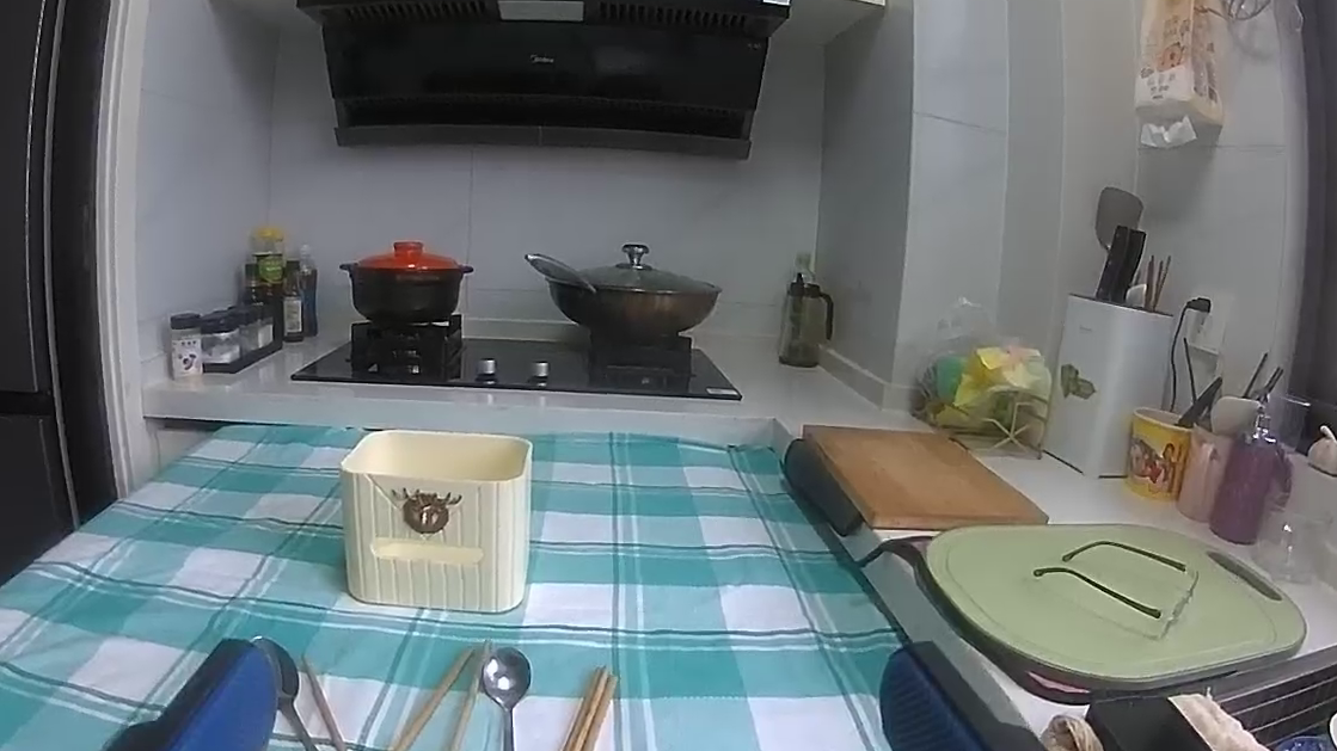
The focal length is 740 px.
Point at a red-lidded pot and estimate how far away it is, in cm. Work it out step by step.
Pixel: (405, 287)
Opposite edges: (351, 283), (460, 283)
Span in the image = 460 - 351 = 109 px
True span ≈ 20.1 cm
Distance = focal length × true span / span in the image = 740 × 20.1 / 109 = 136.5 cm
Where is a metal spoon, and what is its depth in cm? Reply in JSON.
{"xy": [504, 675], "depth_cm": 51.1}
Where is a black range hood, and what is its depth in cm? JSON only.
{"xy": [439, 55], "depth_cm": 129.6}
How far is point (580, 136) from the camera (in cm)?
147.6
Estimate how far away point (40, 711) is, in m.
0.404
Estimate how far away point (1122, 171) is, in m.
0.873
